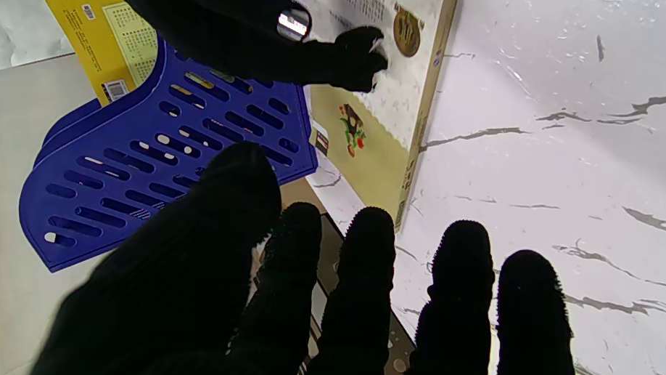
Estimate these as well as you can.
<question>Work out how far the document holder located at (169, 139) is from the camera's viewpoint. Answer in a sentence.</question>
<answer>From the look of it, the document holder located at (169, 139) is 404 mm from the camera.</answer>
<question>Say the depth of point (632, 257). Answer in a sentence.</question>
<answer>The camera is separated from point (632, 257) by 161 mm.</answer>
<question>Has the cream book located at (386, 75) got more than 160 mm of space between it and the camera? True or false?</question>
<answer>True</answer>
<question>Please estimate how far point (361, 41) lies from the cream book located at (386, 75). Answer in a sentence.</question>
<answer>The segment joining point (361, 41) and the cream book located at (386, 75) has a length of 28 mm.</answer>
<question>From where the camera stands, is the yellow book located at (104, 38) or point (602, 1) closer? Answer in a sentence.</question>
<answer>Of the yellow book located at (104, 38) and point (602, 1), the shallower in depth is point (602, 1).</answer>
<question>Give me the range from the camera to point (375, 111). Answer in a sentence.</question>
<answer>From the lens, point (375, 111) is about 307 mm away.</answer>
